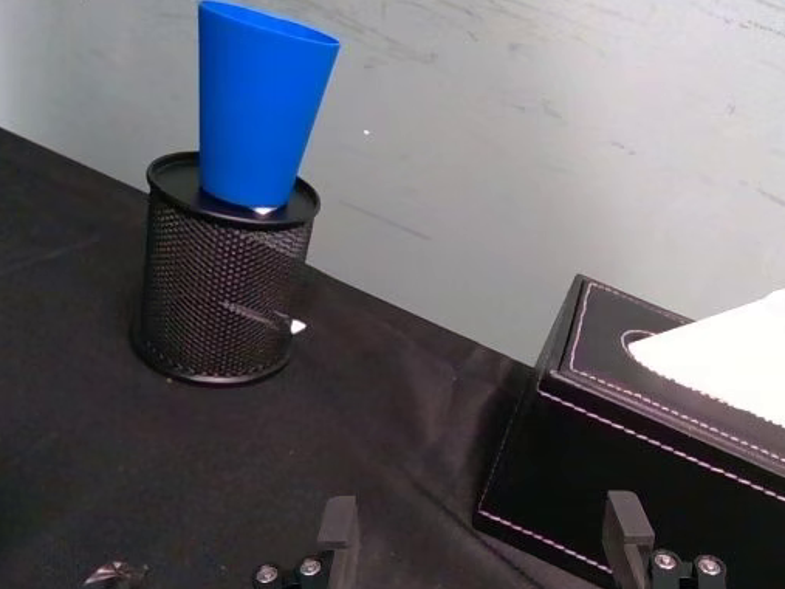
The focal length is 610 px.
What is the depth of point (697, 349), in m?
0.28
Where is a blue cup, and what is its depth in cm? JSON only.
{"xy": [268, 64], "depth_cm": 25.4}
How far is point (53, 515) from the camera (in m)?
0.23
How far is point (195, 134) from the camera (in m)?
0.78
